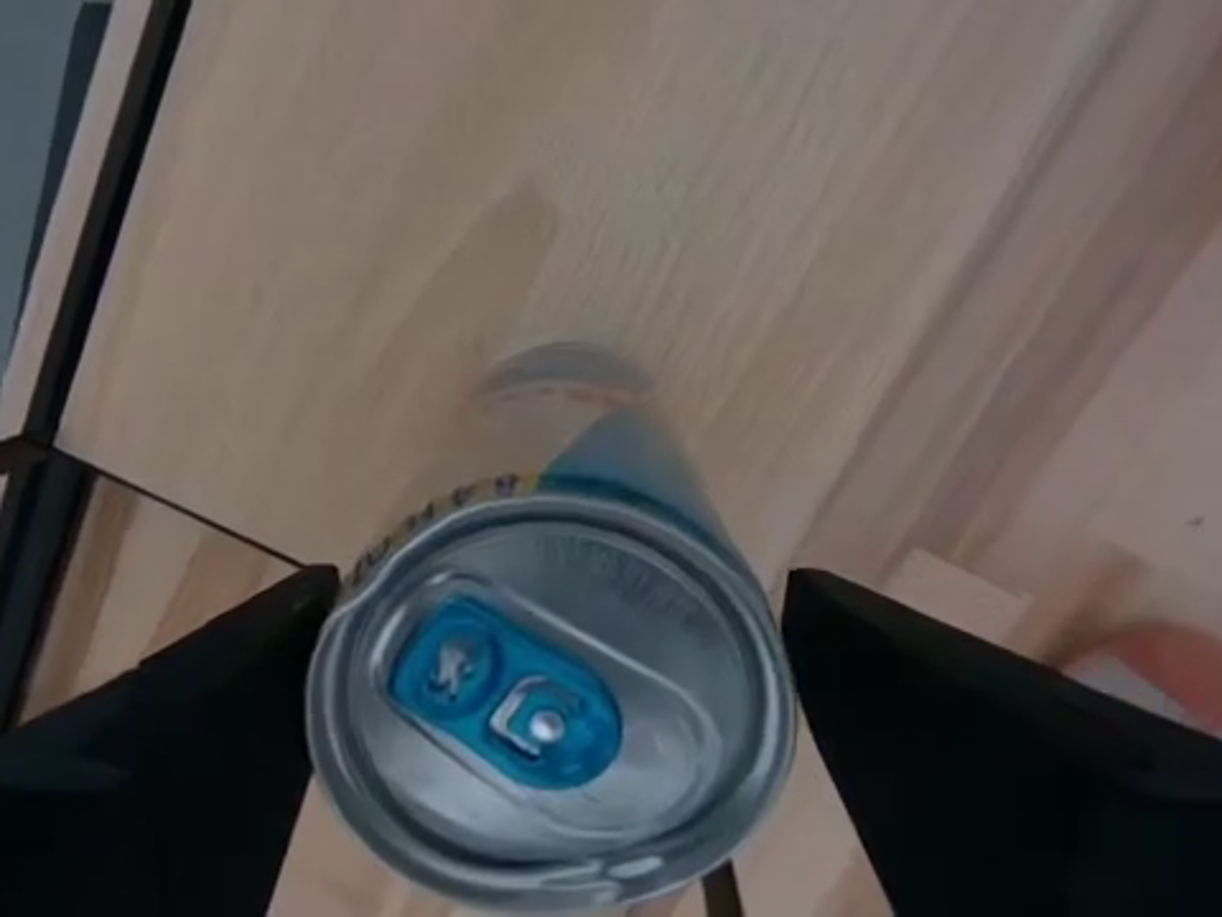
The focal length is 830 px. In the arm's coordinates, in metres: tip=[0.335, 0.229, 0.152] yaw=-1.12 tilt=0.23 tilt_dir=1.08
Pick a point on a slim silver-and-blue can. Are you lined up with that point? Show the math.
Slim silver-and-blue can: at (543, 701)
Spot straight below the gripper: (573, 610)
Gap right in the picture ≈ -0.002 m
Gap up in the picture ≈ -0.002 m
Picture right, in the arm's axes = (cos(yaw), sin(yaw)) = (cos(-1.12), sin(-1.12)) = (0.436, -0.900)
Picture up, in the arm's axes = (-sin(yaw), cos(yaw)) = (0.900, 0.436)
Move = gap right × picture right + gap up × picture up = -0.002 × (0.436, -0.900) + (-0.002) × (0.900, 0.436) = (-0.003, 0.001) m
Goal = tip + move = (0.335, 0.229) + (-0.003, 0.001) = (0.332, 0.230) m
Length of the move = √((-0.003)² + 0.001²) = 0.003 m
Lined up (within 0.02 m)? 0.003 < 0.02, so yes
